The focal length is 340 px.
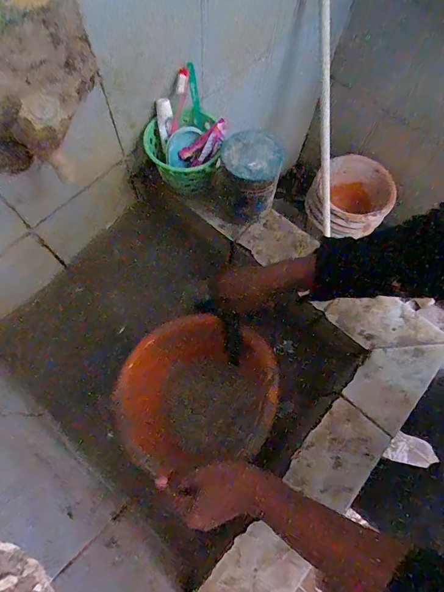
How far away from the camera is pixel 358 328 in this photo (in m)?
0.580

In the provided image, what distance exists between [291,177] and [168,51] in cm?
56.1

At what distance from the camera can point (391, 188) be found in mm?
1138

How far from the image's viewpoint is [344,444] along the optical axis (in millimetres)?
520

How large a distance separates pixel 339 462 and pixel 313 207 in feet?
2.567

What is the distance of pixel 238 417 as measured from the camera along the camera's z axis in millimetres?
544

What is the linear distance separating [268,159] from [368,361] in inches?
14.21

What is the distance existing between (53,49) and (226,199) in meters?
0.323

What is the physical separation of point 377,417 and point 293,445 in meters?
0.137

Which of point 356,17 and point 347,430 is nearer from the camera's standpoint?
point 347,430

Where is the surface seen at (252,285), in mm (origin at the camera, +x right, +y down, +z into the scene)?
(53, -19, 607)

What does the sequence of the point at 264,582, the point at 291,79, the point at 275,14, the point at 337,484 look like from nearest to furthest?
the point at 264,582 < the point at 337,484 < the point at 275,14 < the point at 291,79

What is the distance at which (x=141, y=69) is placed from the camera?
1.714 ft

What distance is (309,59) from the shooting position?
2.506 ft

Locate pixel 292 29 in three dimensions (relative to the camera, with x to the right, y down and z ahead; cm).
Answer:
(14.9, -56.2, 72.6)

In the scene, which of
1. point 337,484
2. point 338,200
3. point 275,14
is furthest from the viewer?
point 338,200

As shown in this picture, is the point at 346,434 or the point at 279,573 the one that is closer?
the point at 279,573

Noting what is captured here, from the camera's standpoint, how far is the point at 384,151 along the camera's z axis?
1033 millimetres

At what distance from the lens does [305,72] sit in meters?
0.791

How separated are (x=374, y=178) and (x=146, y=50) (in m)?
0.872

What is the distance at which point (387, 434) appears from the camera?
20.37 inches

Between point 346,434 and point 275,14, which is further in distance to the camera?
point 275,14

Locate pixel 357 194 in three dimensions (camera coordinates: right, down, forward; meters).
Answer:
(0.469, -0.350, 1.193)
